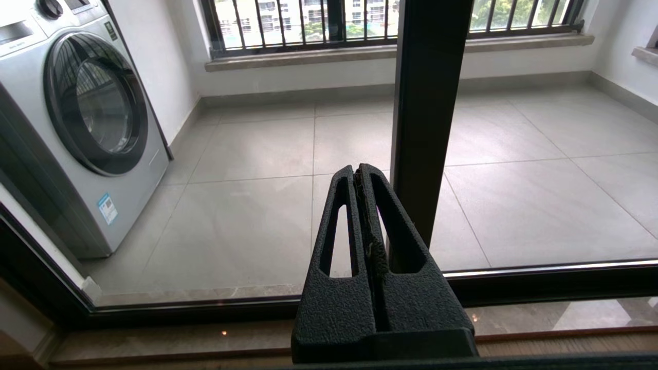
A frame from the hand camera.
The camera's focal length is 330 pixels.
**For my depth test, please say which of the spot at pixel (x=247, y=262) and the spot at pixel (x=15, y=196) is the farther object. Reply in plain English.**
Looks like the spot at pixel (x=247, y=262).

**I'm trying to figure out if the spot at pixel (x=269, y=71) or the spot at pixel (x=597, y=219) is closer to the camera. Which? Reply in plain English.**
The spot at pixel (x=597, y=219) is closer.

**Estimate the depth separation of the spot at pixel (x=237, y=201) relative to the spot at pixel (x=11, y=268). Answer in meters. Reply in plain English.**
It's 0.64 m deeper.

**Give an estimate of the distance between the spot at pixel (x=237, y=201) and the spot at pixel (x=597, y=219). Answer in meters. Reply in plain English.**
My estimate is 1.45 m.

**i need the depth for the spot at pixel (x=599, y=110)
Answer in meters. Reply in plain English.**
Its depth is about 1.72 m.

**Could you tell me how far apart the spot at pixel (x=247, y=262) and the spot at pixel (x=15, y=196) really are, in meters? Reply in plain English.**
The distance is about 0.69 m.

